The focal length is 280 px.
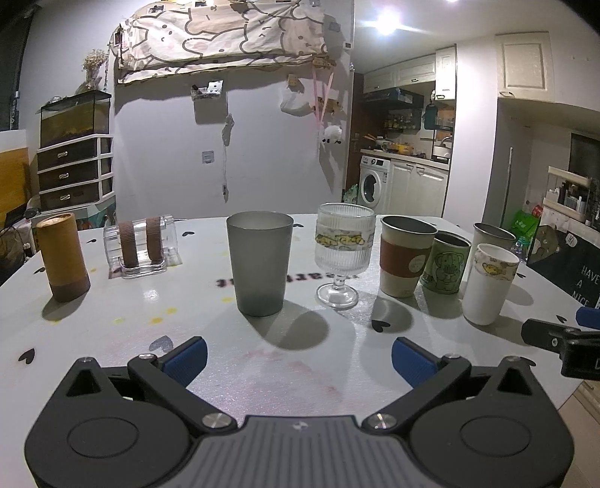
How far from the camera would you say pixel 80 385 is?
0.07 meters

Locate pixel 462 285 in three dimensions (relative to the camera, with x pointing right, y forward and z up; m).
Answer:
(0.285, 0.431, -0.020)

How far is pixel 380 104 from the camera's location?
290.4cm

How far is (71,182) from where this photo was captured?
807 mm

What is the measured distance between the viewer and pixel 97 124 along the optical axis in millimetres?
801

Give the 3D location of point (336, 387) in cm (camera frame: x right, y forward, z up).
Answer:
(3.4, 23.9, -10.3)

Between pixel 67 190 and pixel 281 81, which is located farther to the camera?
pixel 281 81

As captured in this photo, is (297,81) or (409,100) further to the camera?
(409,100)

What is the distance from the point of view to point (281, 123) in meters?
1.15

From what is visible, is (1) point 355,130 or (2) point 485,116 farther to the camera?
(1) point 355,130

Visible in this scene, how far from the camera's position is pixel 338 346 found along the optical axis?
29.2 cm

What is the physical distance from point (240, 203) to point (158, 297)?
99.8cm

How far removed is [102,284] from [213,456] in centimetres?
43.9

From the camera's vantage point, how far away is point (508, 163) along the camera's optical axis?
1444mm

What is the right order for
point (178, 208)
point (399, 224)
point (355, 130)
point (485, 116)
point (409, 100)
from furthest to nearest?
1. point (355, 130)
2. point (409, 100)
3. point (485, 116)
4. point (178, 208)
5. point (399, 224)

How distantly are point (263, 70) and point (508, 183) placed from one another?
5.313 feet

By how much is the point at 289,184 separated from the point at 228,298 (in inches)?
40.89

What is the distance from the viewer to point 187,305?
343 millimetres

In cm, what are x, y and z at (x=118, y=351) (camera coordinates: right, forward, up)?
(-19.6, 25.1, -8.4)

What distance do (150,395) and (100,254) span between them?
54.3cm

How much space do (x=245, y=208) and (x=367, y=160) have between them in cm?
230.0

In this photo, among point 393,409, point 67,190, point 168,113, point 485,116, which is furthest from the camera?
point 485,116

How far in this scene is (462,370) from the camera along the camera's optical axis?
80mm
